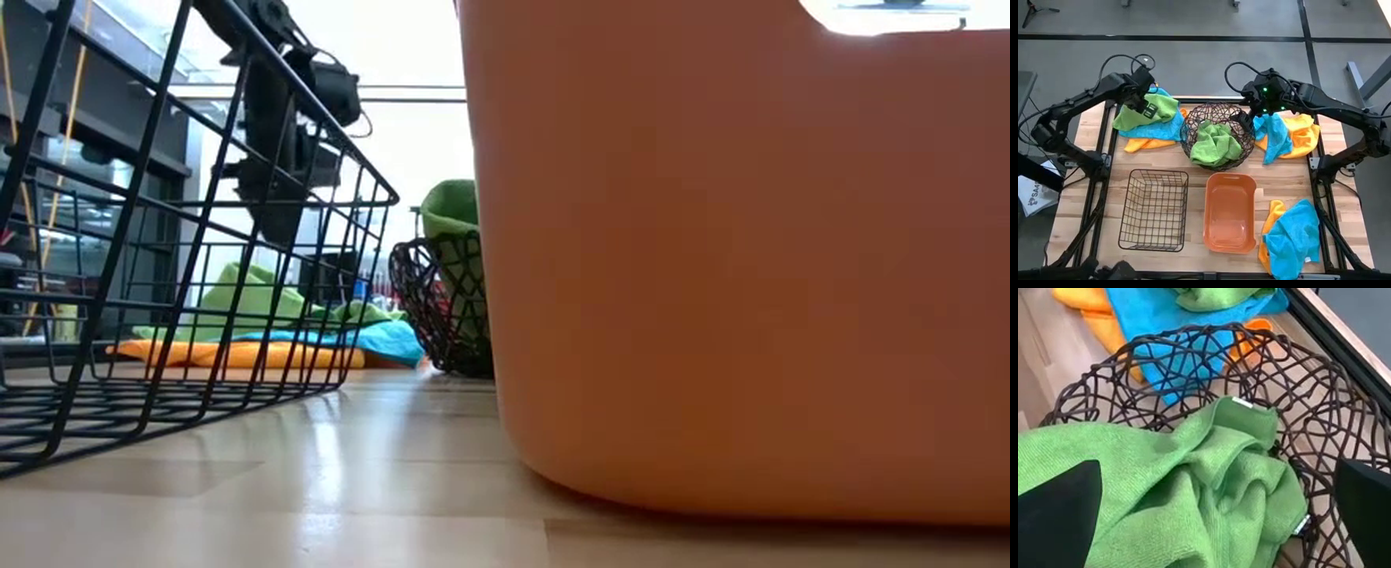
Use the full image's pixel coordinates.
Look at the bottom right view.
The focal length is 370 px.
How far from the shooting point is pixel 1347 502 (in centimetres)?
10.2

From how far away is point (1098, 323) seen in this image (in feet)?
1.60

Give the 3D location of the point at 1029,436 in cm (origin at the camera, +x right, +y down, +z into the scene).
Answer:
(-13.5, 0.7, 27.9)

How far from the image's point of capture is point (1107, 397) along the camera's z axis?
370 millimetres

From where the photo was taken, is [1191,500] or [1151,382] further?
[1151,382]

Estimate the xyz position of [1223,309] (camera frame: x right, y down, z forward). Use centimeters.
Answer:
(2.2, -14.2, 43.6)

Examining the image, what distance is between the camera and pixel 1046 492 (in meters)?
0.08

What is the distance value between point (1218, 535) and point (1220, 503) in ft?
0.11

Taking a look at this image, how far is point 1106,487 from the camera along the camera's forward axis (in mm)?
295

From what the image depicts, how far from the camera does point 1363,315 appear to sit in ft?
5.00

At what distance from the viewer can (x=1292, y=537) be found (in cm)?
35.7

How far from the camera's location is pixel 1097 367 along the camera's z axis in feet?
1.10

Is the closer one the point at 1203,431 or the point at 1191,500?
the point at 1191,500

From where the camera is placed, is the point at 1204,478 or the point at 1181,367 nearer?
the point at 1204,478

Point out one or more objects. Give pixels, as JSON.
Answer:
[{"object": "round dark woven-wire bowl", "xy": [1328, 401]}]

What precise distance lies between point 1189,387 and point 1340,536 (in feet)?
0.68

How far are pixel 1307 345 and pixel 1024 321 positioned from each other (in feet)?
1.33

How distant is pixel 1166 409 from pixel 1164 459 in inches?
4.93
